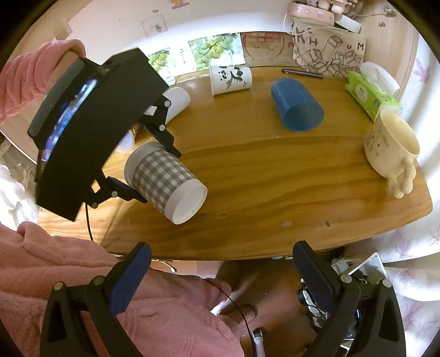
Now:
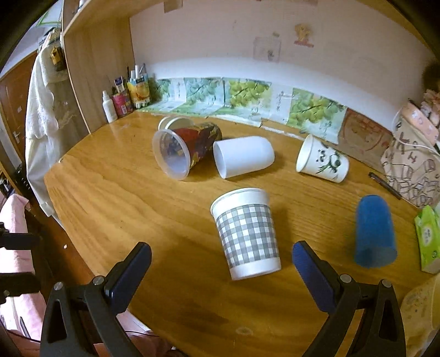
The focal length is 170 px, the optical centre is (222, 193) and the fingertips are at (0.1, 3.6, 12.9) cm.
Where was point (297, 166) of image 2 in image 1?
[212, 93]
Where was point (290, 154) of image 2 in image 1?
[205, 88]
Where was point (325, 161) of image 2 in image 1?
[228, 77]
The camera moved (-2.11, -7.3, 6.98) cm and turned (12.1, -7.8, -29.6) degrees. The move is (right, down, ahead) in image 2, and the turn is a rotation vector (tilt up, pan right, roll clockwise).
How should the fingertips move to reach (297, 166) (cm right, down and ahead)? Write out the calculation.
In image 1: (212, 93)
Lens distortion: noticeable, but triangulation still works here
Corrected for the turn = (212, 93) rotated by (-12.1, 7.8, 29.6) degrees = (273, 147)
Shift in x = 273 - 297 = -24 px
Pixels from centre = 273 - 222 = 51 px
Depth = (focal length × move right - pixels from centre × move ahead) / shift = (170 × (-2.11) - 51 × 6.98) / (-24) = (-358.7 - 355.98) / (-24) = -714.68 / (-24) = 29.8 cm
Right of the camera ≈ 14.3 cm
Down from the camera ≈ -5.3 cm
Offset = (right, down, depth) - fingertips = (14.3, -5.3, 29.8) - (0.1, 3.6, 12.9) = (14.2, -8.9, 16.9) cm
Would closing now pinch that exact spot? no
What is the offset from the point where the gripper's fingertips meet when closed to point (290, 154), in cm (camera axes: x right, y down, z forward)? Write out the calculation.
In image 1: (205, 88)
Lens distortion: noticeable, but triangulation still works here
Corrected for the turn = (205, 88) rotated by (-12.1, 7.8, 29.6) degrees = (269, 140)
Shift in x = 269 - 290 = -21 px
Pixels from centre = 269 - 222 = 47 px
Depth = (focal length × move right - pixels from centre × move ahead) / shift = (170 × (-2.11) - 47 × 6.98) / (-21) = (-358.7 - 328.06) / (-21) = -686.76 / (-21) = 32.7 cm
Right of the camera ≈ 14.1 cm
Down from the camera ≈ -8.2 cm
Offset = (right, down, depth) - fingertips = (14.1, -8.2, 32.7) - (0.1, 3.6, 12.9) = (14.0, -11.8, 19.8) cm
Would closing now pinch that exact spot? no
